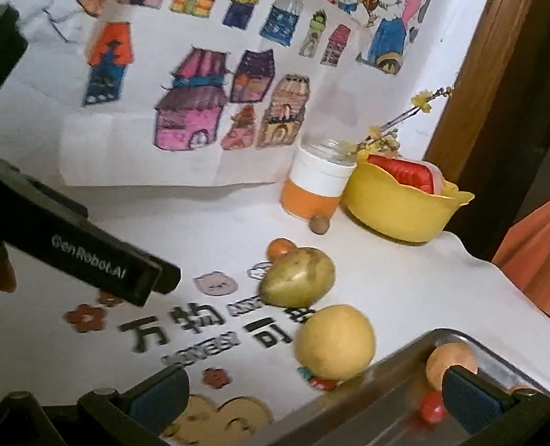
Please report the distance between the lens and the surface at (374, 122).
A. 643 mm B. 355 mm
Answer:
A.
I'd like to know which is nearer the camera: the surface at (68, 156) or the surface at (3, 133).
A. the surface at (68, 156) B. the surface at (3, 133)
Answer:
B.
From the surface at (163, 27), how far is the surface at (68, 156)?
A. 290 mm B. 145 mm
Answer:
B.
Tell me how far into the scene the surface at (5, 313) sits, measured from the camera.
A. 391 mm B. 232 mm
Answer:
B.
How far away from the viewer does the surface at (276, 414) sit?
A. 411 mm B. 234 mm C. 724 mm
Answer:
B.
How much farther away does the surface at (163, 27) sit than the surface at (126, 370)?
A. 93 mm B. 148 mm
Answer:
A.
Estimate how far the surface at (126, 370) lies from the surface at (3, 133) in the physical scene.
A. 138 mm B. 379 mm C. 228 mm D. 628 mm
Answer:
C.
